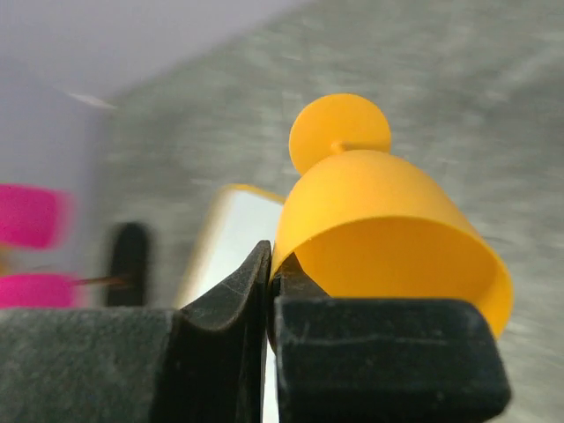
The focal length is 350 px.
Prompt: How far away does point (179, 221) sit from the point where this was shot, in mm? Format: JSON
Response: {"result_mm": 588}

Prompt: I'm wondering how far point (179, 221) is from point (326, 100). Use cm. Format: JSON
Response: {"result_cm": 41.7}

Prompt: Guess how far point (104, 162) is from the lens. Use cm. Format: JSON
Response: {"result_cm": 75.0}

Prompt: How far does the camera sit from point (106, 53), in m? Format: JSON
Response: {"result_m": 0.669}

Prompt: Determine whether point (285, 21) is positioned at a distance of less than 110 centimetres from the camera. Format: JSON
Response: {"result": true}

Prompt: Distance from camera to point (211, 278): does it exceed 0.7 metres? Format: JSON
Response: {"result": false}

